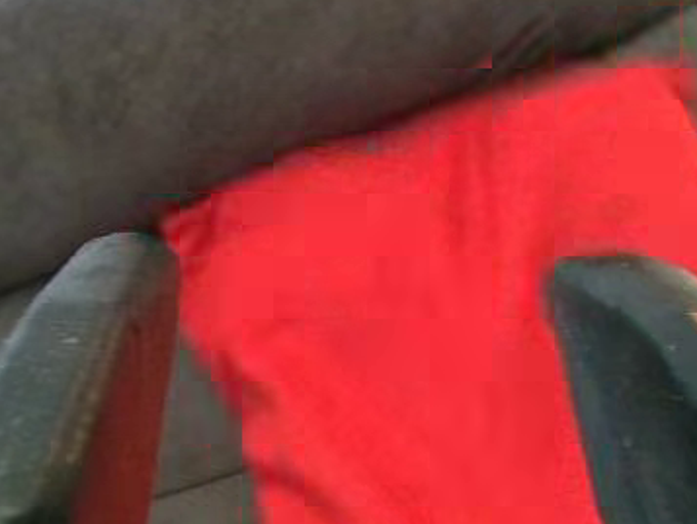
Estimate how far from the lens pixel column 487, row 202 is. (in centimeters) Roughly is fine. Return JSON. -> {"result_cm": 49}
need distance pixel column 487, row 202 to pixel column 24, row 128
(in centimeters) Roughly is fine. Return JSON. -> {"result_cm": 29}
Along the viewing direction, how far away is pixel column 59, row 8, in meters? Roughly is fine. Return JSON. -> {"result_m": 0.48}
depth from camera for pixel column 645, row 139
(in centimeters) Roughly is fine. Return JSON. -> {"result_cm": 49}
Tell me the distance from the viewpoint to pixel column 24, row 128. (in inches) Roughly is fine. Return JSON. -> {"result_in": 19}
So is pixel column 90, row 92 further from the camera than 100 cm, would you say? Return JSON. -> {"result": false}
